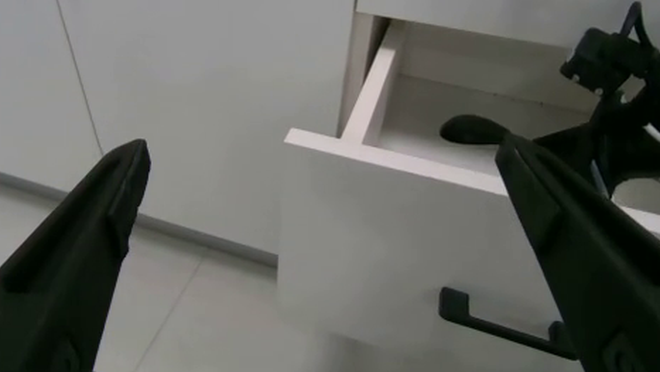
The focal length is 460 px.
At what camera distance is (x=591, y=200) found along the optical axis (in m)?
0.106

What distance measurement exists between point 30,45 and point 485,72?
650 millimetres

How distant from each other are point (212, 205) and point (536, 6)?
19.87 inches

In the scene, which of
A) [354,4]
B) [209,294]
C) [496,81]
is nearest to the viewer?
[354,4]

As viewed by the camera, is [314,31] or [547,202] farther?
[314,31]

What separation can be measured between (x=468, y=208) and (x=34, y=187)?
0.879 meters

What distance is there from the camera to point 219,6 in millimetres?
515

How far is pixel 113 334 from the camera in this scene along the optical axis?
0.729 m

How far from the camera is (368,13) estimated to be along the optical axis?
0.485 meters

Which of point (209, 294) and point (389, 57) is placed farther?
point (209, 294)

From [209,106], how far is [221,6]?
0.137 meters

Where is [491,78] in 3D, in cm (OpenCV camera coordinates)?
(23.5, -15.8, 70.0)

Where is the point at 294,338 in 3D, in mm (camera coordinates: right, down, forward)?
(-58, 245, 743)

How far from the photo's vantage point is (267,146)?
61.9cm

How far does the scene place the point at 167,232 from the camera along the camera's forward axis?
2.802 feet

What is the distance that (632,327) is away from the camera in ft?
0.278

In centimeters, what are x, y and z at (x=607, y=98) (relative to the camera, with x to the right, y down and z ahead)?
(21.2, -6.7, 37.2)

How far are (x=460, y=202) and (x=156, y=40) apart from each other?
0.434 metres

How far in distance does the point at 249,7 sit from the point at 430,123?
28.9 centimetres

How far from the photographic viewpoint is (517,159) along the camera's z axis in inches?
4.99

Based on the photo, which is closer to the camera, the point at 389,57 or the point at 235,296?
the point at 389,57

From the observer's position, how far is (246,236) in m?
0.737

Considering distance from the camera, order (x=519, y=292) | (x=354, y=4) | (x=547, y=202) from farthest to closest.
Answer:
(x=354, y=4) → (x=519, y=292) → (x=547, y=202)
